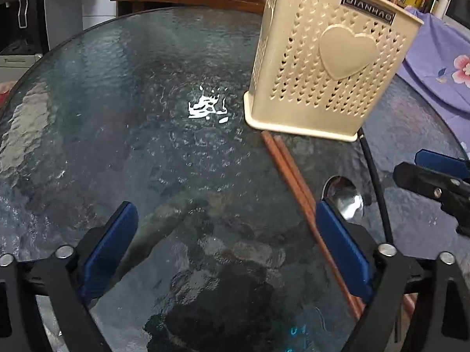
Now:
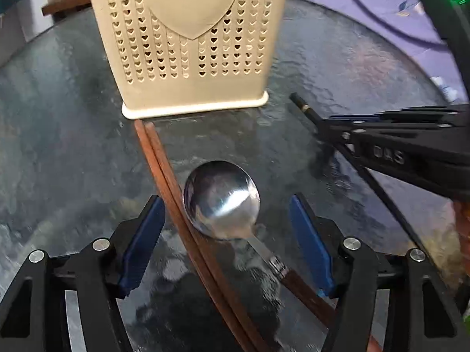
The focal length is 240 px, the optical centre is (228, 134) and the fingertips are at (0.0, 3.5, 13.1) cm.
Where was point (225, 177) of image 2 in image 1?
[345, 193]
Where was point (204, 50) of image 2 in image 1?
[337, 90]
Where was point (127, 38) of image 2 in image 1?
[290, 62]
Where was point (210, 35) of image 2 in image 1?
[346, 81]
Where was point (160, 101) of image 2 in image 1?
[285, 119]
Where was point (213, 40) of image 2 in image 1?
[346, 84]
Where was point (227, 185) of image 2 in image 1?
[347, 199]
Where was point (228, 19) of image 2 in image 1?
[362, 73]
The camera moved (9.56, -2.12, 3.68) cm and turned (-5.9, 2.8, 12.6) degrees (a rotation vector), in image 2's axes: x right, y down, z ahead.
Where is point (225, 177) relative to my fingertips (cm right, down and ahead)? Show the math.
Match in image 1: (345, 193)
Lens distortion: too large to triangulate
Depth ≈ 14.3 cm
Right of the camera = (x - centre x) * depth / focal length = (225 - 228) * 14.3 / 240 = -0.2 cm
Down from the camera = (y - centre y) * depth / focal length = (177 - 134) * 14.3 / 240 = 2.6 cm
From the fingertips = (right, down, depth) - fingertips = (-0.2, 2.6, 14.3) - (0.0, 3.5, 13.1) = (-0.2, -0.9, 1.2) cm
Is that point where the fingertips would close? maybe
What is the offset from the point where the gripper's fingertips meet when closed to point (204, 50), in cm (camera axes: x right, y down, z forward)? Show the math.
Match in image 1: (337, 90)
Lens distortion: too large to triangulate
Depth ≈ 16.6 cm
Right of the camera ≈ -1.7 cm
Down from the camera ≈ -6.1 cm
From the fingertips = (right, down, depth) - fingertips = (-1.7, -6.1, 16.6) - (0.0, 3.5, 13.1) = (-1.7, -9.6, 3.5) cm
Is that point where the fingertips would close? no
